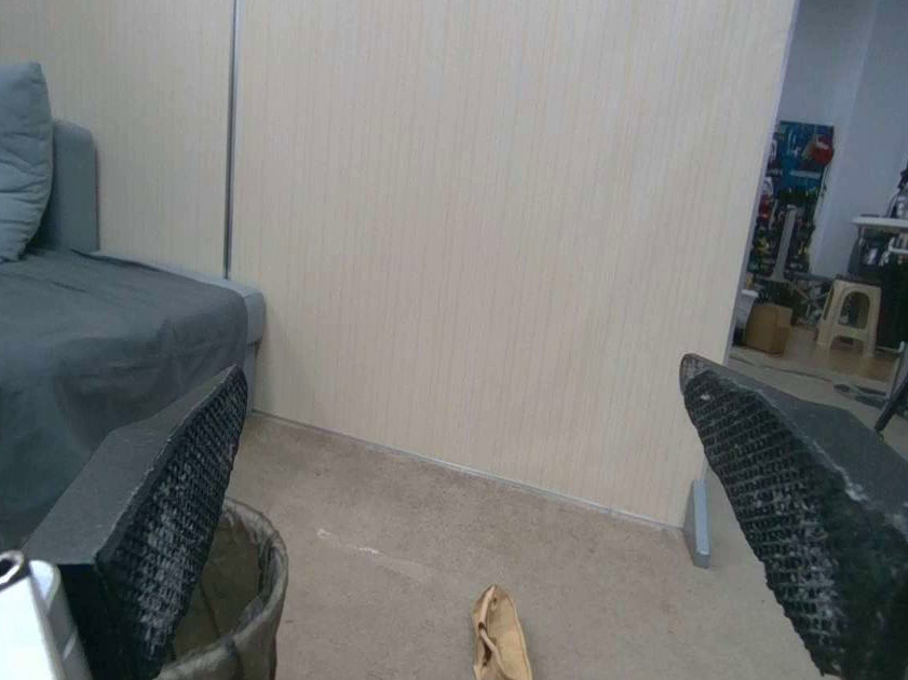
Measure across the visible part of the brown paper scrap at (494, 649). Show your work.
Actual size ≈ 8.4 cm
Edge pixels: (473, 654), (526, 643)
Size in the image = √((526 - 473)² + (654 - 643)²) = 54 px
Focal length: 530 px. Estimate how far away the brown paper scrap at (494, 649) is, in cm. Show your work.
Distance from the camera = focal length · actual size / size in the image = 530 · 8.4 / 54 = 82.4 cm
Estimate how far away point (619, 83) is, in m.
1.102
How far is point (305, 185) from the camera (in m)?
1.361
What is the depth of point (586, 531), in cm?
125.0
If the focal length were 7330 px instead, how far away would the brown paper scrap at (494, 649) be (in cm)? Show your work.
Distance from the camera = focal length · actual size / size in the image = 7330 · 8.4 / 54 = 1140.2 cm
